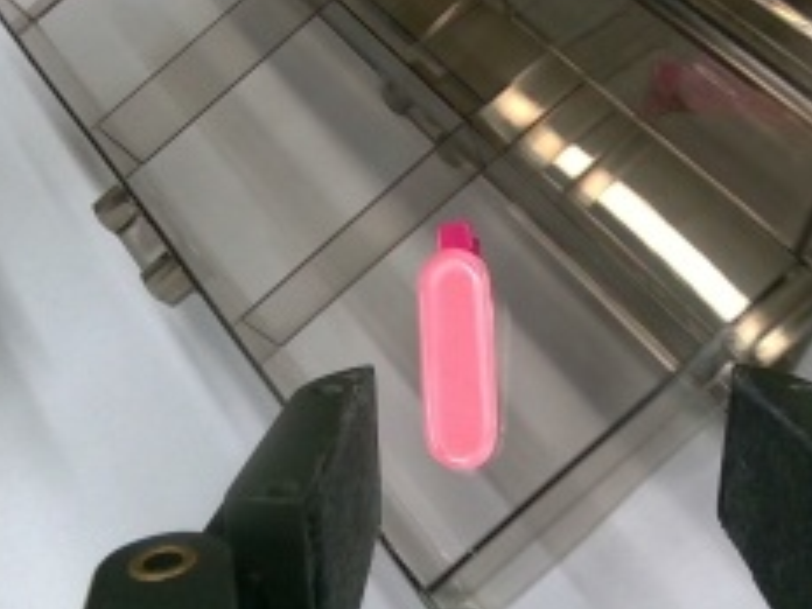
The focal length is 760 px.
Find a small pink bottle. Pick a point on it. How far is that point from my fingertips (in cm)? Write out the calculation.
Where the fingertips would meet: at (552, 428), depth ~ 11.2 cm
Small pink bottle: at (453, 288), depth ~ 15.8 cm
Ahead = object depth - fingertip depth = 15.8 - 11.2 = 4.6 cm
Right of the fingertips ~ -1.7 cm
Down from the fingertips ~ -2.6 cm
Straight-line distance = sqrt(ahead**2 + right**2 + down**2) = sqrt(4.6**2 + (-1.7)**2 + (-2.6)**2) = 5.6 cm
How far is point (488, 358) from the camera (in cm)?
15.7
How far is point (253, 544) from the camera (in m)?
0.070
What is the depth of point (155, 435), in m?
0.211
